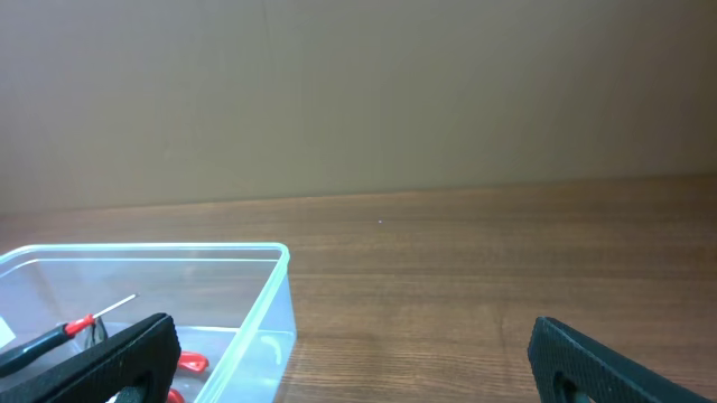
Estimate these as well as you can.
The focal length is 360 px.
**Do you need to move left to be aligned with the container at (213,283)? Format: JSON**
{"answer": true}

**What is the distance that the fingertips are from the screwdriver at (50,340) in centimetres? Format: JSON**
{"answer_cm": 39.9}

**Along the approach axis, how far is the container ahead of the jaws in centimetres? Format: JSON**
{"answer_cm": 21.4}

